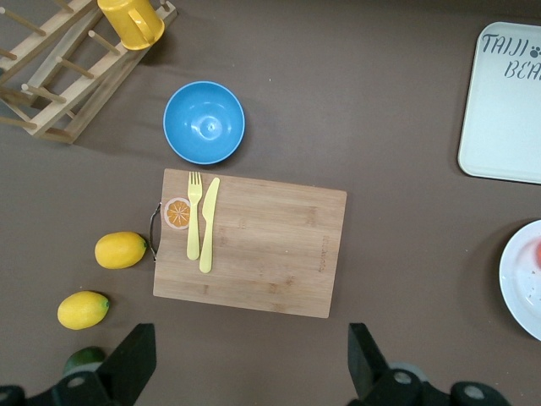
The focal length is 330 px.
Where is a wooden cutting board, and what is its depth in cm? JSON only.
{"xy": [270, 244], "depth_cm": 59.0}
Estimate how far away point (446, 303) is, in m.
0.61
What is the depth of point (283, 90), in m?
0.58
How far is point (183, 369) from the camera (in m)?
0.63
